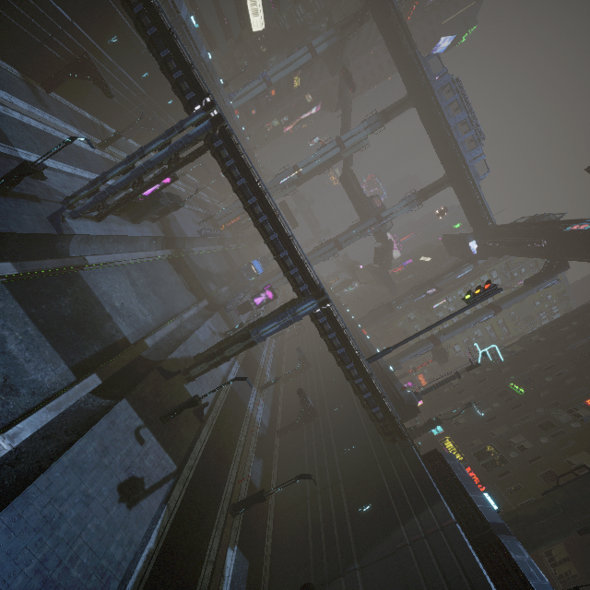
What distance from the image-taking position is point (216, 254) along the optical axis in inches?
2026

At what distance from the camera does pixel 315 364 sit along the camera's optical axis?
43344 millimetres

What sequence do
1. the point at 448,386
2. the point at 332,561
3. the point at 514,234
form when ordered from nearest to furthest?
the point at 332,561 → the point at 448,386 → the point at 514,234

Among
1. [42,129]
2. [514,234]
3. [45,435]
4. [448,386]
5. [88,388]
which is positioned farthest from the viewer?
[514,234]

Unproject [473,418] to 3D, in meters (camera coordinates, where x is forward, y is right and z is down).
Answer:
(32.91, 19.90, 13.73)

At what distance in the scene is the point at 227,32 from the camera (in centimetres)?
4944

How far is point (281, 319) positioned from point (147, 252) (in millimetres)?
15510

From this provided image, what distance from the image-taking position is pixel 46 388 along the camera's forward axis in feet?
44.1

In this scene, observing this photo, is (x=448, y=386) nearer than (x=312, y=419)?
No

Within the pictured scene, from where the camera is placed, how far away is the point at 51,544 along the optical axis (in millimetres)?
9797

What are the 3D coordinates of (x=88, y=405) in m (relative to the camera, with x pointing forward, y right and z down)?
(14.62, -10.21, 5.46)

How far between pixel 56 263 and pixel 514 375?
156 ft

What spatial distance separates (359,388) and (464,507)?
8.71 metres

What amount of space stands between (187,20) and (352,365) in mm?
35029

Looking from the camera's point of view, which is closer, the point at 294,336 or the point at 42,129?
the point at 42,129

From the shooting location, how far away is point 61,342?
604 inches

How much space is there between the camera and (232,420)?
2466 cm

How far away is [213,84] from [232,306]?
29.1 m

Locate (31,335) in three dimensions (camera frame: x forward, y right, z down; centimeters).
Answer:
(1412, -1260, 192)

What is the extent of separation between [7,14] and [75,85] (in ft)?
25.4

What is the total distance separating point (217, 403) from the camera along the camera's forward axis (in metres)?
23.9

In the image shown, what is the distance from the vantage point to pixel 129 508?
505 inches

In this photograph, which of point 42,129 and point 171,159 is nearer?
point 171,159
